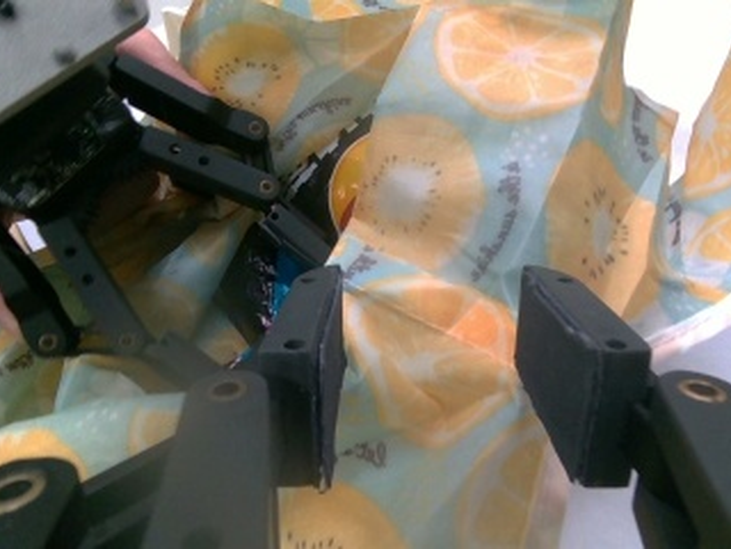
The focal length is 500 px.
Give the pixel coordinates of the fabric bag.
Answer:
(499,69)

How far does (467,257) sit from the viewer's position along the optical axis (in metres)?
0.142

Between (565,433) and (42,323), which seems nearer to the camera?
(565,433)

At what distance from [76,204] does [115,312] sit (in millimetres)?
40

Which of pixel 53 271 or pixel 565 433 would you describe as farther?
pixel 53 271

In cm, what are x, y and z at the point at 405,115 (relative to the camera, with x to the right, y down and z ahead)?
(1.2, -4.9, 15.2)

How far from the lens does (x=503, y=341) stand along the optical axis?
0.400 feet

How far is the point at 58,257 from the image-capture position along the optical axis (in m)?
0.161

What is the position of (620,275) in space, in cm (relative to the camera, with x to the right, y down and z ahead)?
(7.6, 0.0, 14.4)

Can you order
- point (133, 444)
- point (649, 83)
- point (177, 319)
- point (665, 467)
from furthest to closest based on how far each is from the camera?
point (649, 83) > point (177, 319) > point (133, 444) > point (665, 467)

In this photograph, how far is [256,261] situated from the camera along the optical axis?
0.205m

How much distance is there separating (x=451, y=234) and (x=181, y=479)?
0.106 meters

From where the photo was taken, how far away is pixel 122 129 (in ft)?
0.553

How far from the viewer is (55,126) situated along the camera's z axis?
0.161 meters

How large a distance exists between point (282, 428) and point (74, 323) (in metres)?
0.128

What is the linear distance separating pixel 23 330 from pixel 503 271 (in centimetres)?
14.6

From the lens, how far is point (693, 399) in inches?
2.42

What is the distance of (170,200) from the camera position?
0.205 m
